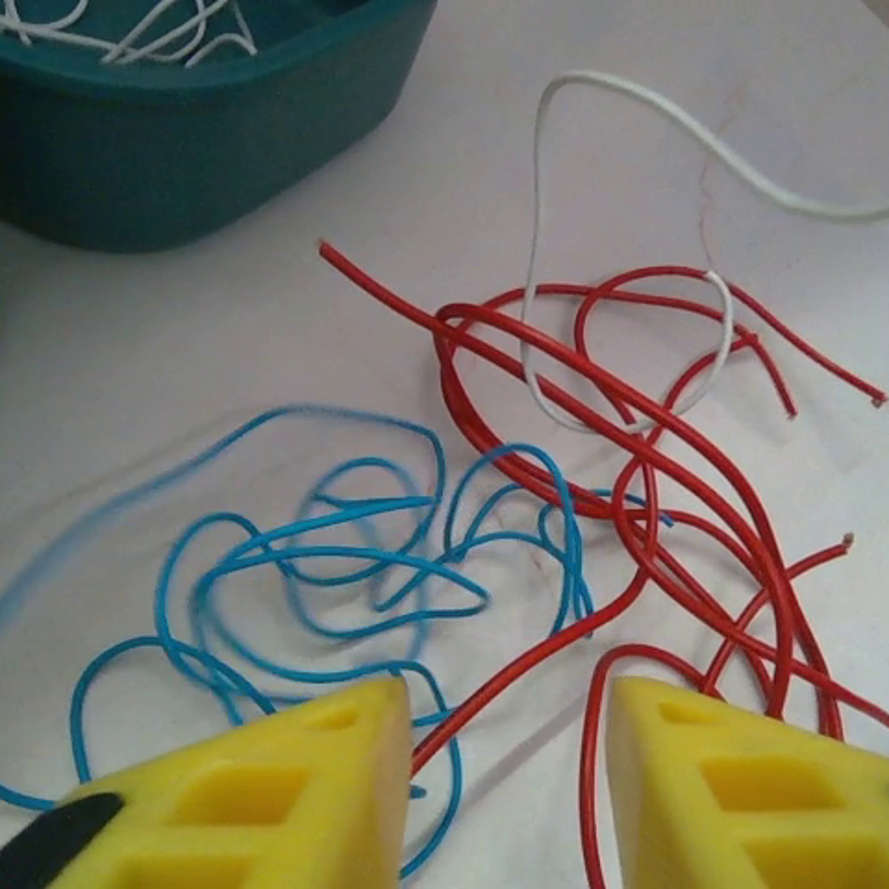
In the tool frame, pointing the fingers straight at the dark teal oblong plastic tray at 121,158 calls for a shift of 8.1 cm to the left and 6.0 cm up.
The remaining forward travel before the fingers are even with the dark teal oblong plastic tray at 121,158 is 9.3 cm.
